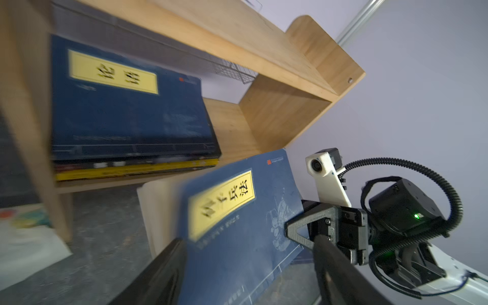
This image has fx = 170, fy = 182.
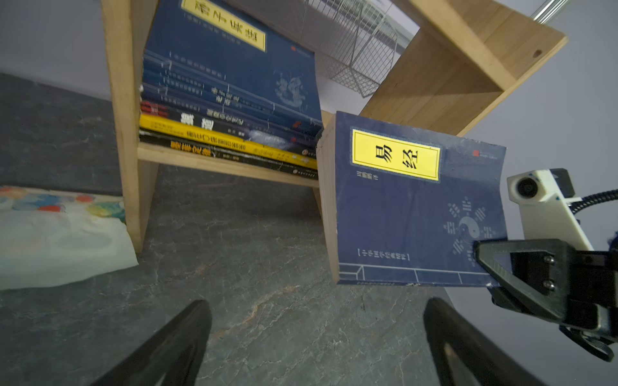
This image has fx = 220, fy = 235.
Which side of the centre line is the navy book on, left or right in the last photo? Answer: left
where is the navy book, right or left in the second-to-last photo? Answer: left
